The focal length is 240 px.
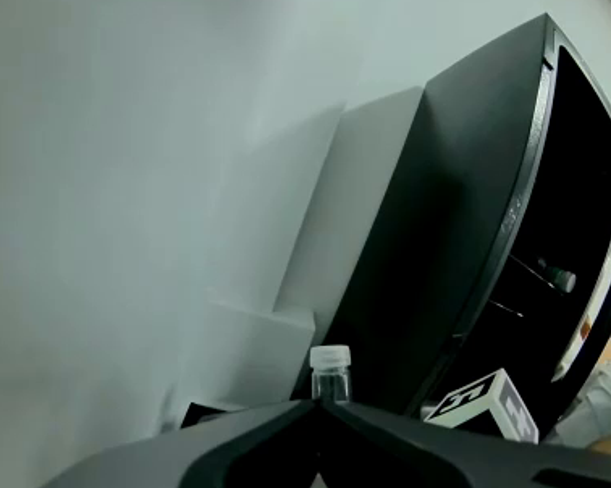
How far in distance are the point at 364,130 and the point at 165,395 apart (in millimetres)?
689

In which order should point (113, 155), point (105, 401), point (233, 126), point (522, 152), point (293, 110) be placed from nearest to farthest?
point (113, 155) → point (105, 401) → point (522, 152) → point (233, 126) → point (293, 110)

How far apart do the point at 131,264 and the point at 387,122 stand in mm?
592

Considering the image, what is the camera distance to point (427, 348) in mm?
284

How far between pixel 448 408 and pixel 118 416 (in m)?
0.320

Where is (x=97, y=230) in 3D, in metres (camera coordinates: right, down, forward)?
(-0.136, -0.013, 0.134)

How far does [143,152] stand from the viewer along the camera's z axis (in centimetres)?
16.2

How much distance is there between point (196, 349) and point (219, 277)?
0.584ft

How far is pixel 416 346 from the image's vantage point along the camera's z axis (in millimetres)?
306

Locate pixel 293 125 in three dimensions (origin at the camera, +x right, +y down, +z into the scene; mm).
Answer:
(-24, -233, 463)

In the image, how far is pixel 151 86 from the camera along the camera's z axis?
139mm

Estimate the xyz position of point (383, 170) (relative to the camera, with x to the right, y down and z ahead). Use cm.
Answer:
(18.7, -18.1, 57.4)

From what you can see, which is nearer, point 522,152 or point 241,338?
point 522,152

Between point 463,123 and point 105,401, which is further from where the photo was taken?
point 463,123

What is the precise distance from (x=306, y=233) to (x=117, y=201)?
1.478 feet

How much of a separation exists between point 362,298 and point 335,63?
49.5 cm

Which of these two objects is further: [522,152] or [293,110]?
[293,110]

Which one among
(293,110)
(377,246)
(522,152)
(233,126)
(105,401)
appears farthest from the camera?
(377,246)

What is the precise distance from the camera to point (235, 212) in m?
0.474

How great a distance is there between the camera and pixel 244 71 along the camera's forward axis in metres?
0.296

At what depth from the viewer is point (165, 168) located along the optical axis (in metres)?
0.204

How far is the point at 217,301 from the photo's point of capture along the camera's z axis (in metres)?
0.482

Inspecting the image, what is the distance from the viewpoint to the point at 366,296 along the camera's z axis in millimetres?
499
